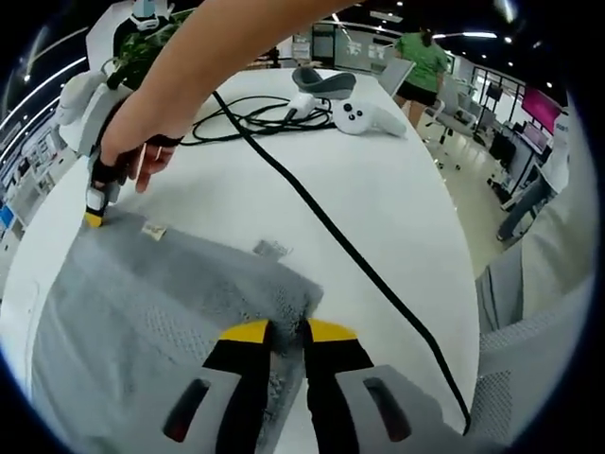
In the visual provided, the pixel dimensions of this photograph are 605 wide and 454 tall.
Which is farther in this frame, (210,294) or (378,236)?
(378,236)

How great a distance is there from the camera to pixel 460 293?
0.13 meters

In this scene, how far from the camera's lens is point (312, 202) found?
19.4cm

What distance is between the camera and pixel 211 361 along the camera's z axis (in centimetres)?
6.5

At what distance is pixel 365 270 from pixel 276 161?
16.2cm

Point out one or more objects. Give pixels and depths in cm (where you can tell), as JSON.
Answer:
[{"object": "controller", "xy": [369, 115], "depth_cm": 27.2}, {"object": "white table", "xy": [378, 189], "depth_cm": 21.0}, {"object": "black cable", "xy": [359, 260]}, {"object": "towel", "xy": [142, 312], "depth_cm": 12.1}]

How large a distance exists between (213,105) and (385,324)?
0.61 m

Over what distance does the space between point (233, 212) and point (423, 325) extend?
196 mm

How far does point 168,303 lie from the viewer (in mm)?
129

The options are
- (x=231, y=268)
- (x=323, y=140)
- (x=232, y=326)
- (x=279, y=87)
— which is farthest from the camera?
(x=279, y=87)

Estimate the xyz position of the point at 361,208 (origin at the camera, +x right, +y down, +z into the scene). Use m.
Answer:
(0.065, -0.022, 0.191)

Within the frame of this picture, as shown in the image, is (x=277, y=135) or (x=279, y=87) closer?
(x=277, y=135)

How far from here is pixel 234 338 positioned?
85 mm

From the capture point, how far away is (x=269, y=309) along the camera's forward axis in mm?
127

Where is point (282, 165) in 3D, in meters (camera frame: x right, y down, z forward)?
(-0.017, -0.080, 0.235)

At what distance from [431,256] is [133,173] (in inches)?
13.03

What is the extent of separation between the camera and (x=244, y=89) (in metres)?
0.57

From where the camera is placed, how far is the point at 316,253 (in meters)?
0.16
